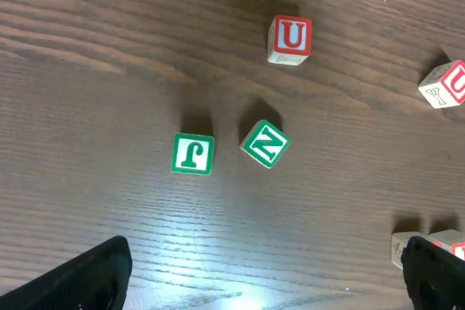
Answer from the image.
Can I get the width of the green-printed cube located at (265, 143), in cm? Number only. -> 3.1
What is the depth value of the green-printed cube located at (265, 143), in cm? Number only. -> 22.9
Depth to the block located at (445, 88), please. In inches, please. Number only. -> 10.0
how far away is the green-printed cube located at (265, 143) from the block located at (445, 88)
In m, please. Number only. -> 0.170
